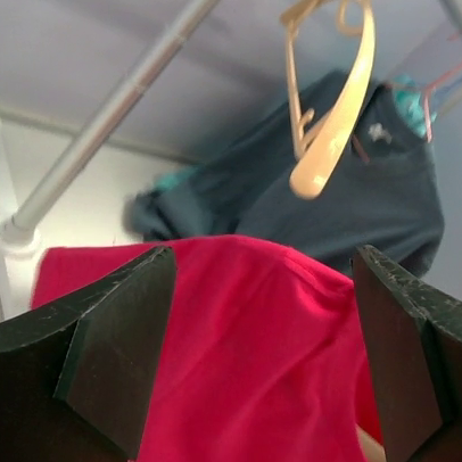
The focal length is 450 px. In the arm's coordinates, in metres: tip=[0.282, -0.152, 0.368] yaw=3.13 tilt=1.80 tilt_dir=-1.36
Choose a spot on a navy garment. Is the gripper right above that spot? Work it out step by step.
Navy garment: at (381, 203)
Spot straight below the gripper: left of the picture
Gap right in the picture ≈ 0.246 m
Gap up in the picture ≈ 0.366 m
Picture right, in the arm's axes = (cos(yaw), sin(yaw)) = (cos(3.13), sin(3.13)) = (-1.000, 0.012)
Picture up, in the arm's axes = (-sin(yaw), cos(yaw)) = (-0.012, -1.000)
Move = gap right × picture right + gap up × picture up = 0.246 × (-1.000, 0.012) + 0.366 × (-0.012, -1.000) = (-0.250, -0.363) m
Goal = tip + move = (0.282, -0.152) + (-0.250, -0.363) = (0.032, -0.515) m
Distance to move = √((-0.250)² + (-0.363)²) = 0.441 m
Lined up (within 0.02 m)? 0.441 ≥ 0.02, so no
